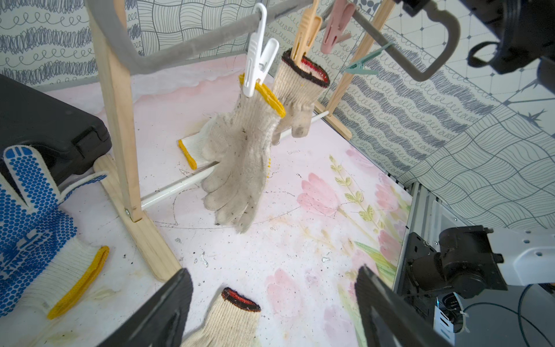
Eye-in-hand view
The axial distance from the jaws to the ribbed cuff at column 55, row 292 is 75 mm.
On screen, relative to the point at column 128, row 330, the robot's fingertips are higher.
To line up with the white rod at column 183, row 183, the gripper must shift left.
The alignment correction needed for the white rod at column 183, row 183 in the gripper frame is 151 mm left and 81 mm down.
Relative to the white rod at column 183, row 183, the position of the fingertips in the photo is lower.
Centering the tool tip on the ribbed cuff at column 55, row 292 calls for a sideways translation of 247 mm left.
